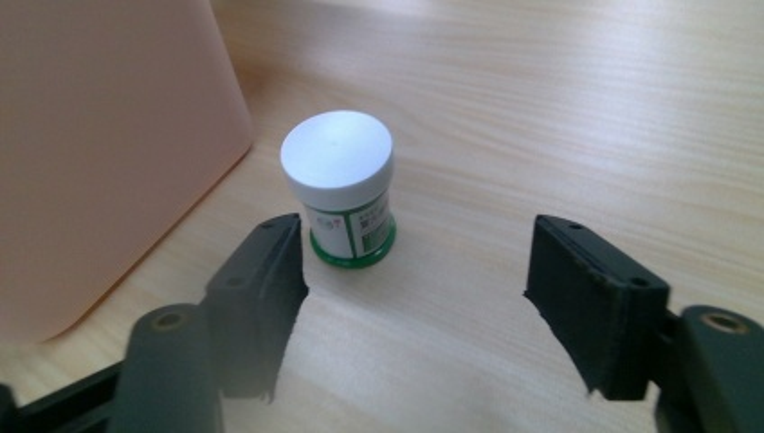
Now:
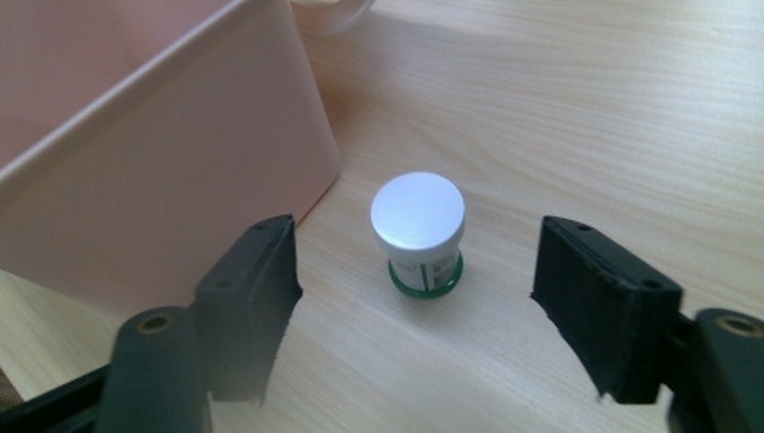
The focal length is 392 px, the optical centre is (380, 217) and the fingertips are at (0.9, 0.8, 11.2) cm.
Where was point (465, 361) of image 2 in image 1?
[405, 335]
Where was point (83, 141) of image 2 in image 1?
out of view
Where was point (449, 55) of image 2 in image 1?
[373, 32]
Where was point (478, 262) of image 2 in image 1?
[412, 226]
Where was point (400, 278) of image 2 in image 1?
[324, 246]
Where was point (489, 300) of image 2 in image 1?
[426, 264]
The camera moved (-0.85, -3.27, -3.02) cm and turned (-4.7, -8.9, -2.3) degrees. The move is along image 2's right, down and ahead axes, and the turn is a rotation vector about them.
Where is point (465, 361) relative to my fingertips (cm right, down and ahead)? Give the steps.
Same point in image 1: (405, 335)
Lens distortion: small
Without the rotation = (405, 335) rotated by (4.7, 8.9, 2.3) degrees = (462, 305)
Parallax in y = 305 - 361 = -56 px
Pixels from centre = 305 - 217 = 88 px
Depth = (focal length * move down - pixels from centre * move ahead) / parallax = (392 * (-3.27) - 88 * (-3.02)) / (-56) = (-1281.84 - (-265.76)) / (-56) = -1016.08 / (-56) = 18.1 cm
Right of the camera = (x - centre x) * depth / focal length = (465 - 380) * 18.1 / 392 = 3.9 cm
Down from the camera = (y - centre y) * depth / focal length = (361 - 217) * 18.1 / 392 = 6.6 cm
From the fingertips = (right, down, depth) - fingertips = (3.9, 6.6, 18.1) - (0.9, 0.8, 11.2) = (3.0, 5.8, 6.9) cm
If I closed now, would that point be between the fingertips? no
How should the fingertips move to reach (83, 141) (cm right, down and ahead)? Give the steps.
Same point in image 1: out of view, so can't triangulate
Depth ≈ 11.9 cm
Right of the camera = (x - centre x) * depth / focal length = (83 - 380) * 11.9 / 392 = -9.0 cm
Down from the camera = (y - centre y) * depth / focal length = (141 - 217) * 11.9 / 392 = -2.3 cm
From the fingertips = (right, down, depth) - fingertips = (-9.0, -2.3, 11.9) - (0.9, 0.8, 11.2) = (-9.9, -3.1, 0.7) cm
If I closed now, would that point be between the fingertips? no
